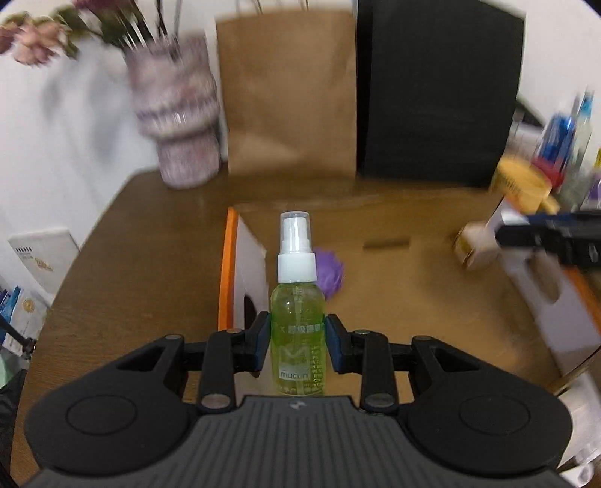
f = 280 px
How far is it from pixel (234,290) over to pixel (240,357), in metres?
Straight line: 0.100 m.

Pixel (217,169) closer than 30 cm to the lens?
No

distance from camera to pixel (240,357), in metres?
Roughly 0.099 m.

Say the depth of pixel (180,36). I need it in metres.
0.257 m or so.

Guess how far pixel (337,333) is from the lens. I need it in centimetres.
I'd say 11.9 cm.

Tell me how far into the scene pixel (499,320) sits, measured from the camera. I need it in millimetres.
232 mm from the camera.

